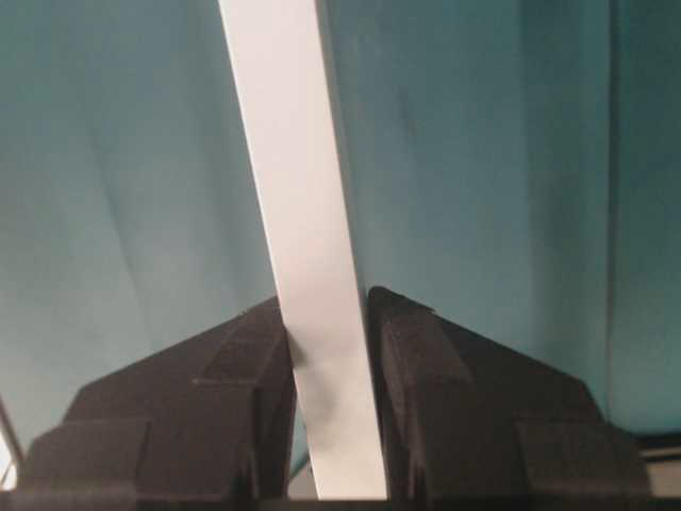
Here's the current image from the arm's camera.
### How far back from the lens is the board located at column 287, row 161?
Maybe 11.6 cm.

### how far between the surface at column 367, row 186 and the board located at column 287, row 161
The distance is about 33.8 cm.

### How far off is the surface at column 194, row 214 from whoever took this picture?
Looks like 46.3 cm.

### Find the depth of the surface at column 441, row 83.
It's roughly 42.3 cm from the lens.

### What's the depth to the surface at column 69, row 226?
Its depth is about 46.8 cm.

